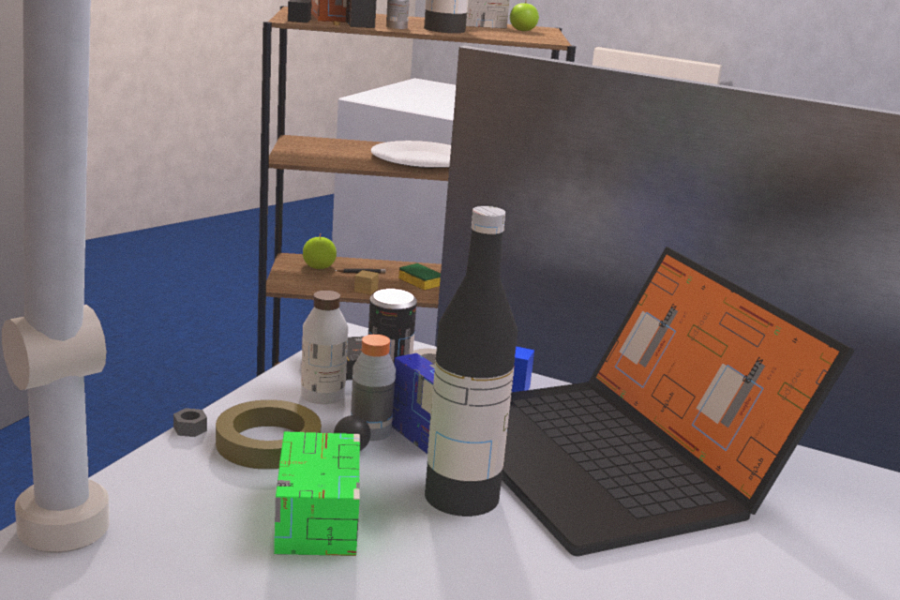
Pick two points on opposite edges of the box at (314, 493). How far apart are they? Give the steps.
True size ≈ 7.4 cm
Edges: (276, 493), (359, 495)
Size in the image = √((359 - 276)² + (495 - 493)²) = 83 px
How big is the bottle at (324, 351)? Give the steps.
True size ≈ 13.2 cm
Edges: (322, 403), (327, 291)
Size in the image = √((327 - 322)² + (403 - 291)²) = 112 px
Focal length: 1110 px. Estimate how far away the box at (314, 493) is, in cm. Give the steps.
Distance = focal length × true size / size in the image = 1110 × 7.4 / 83 = 99.0 cm
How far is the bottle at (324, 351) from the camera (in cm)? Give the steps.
Distance = focal length × true size / size in the image = 1110 × 13.2 / 112 = 130.8 cm
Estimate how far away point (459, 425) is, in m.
1.058
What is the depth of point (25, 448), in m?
2.901
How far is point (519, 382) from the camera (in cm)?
134.5
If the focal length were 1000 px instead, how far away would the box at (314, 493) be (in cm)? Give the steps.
Distance = focal length × true size / size in the image = 1000 × 7.4 / 83 = 89.2 cm
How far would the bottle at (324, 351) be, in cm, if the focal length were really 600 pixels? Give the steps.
Distance = focal length × true size / size in the image = 600 × 13.2 / 112 = 70.7 cm
